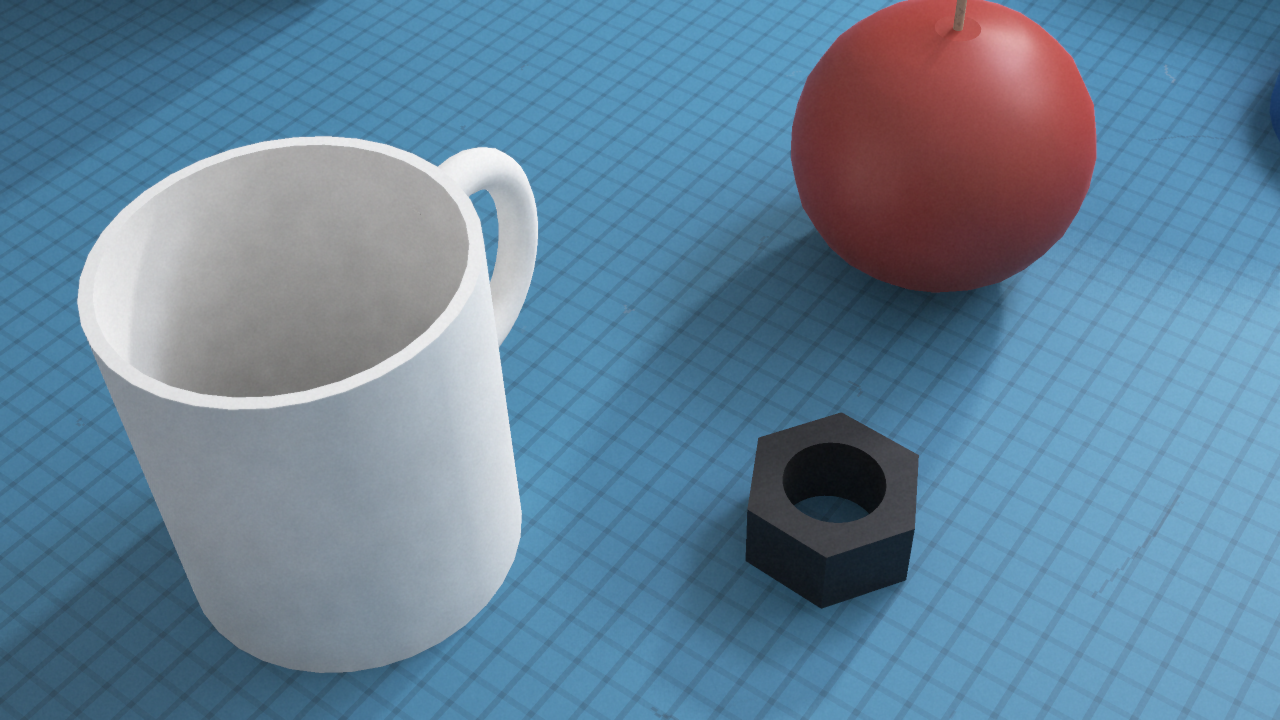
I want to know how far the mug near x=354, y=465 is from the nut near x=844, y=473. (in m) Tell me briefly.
About 0.129 m, straight-line.
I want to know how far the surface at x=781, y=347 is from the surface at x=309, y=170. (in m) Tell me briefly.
About 0.141 m, straight-line.
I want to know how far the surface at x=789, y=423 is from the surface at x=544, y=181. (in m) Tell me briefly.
About 0.123 m, straight-line.
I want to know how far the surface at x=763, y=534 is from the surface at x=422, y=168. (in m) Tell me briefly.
About 0.114 m, straight-line.
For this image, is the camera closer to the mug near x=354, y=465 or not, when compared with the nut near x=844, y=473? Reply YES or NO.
YES.
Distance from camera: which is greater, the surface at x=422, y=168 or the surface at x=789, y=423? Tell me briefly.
The surface at x=789, y=423 is further away.
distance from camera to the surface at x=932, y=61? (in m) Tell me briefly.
The surface at x=932, y=61 sits about 0.375 m away.
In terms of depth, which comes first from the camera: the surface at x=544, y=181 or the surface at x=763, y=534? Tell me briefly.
I'd say the surface at x=763, y=534.
